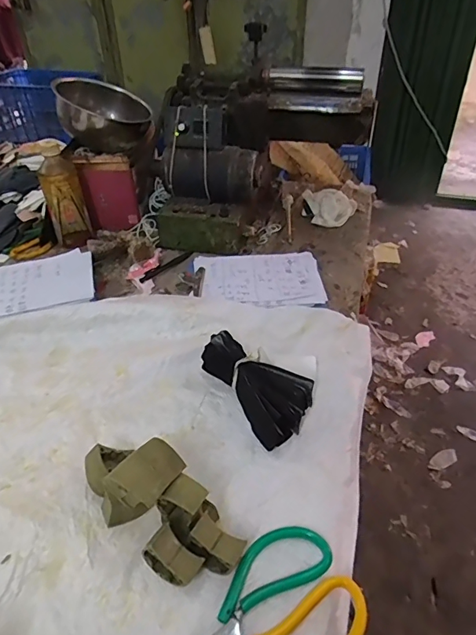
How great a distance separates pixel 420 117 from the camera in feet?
6.531

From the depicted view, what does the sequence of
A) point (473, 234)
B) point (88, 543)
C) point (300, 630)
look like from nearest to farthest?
point (300, 630) < point (88, 543) < point (473, 234)

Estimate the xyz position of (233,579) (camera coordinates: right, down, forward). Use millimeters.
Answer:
(-4, 223, 373)

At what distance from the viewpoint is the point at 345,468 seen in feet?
1.521

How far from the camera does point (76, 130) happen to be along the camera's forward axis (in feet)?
2.739

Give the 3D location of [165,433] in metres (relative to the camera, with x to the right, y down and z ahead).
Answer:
(-0.083, 0.132, 0.499)

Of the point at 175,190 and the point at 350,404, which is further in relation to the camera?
the point at 175,190

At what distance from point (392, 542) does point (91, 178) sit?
1.049 meters

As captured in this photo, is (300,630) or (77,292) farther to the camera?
(77,292)

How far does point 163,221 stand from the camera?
77.8 centimetres

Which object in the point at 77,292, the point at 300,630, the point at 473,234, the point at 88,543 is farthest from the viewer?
the point at 473,234

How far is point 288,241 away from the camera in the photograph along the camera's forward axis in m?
0.807

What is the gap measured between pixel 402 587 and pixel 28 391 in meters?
0.920

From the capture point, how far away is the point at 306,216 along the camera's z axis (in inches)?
34.12

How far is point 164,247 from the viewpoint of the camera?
802 mm

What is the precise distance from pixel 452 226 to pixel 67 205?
197.5cm

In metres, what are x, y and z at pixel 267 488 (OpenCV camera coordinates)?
(0.030, 0.174, 0.445)

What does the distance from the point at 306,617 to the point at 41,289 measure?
0.552 m

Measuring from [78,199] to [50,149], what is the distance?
8.9 cm

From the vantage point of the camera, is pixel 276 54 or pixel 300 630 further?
pixel 276 54

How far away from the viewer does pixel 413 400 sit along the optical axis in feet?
4.519

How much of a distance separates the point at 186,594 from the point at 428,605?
83.8 cm

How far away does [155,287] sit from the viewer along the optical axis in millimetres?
717
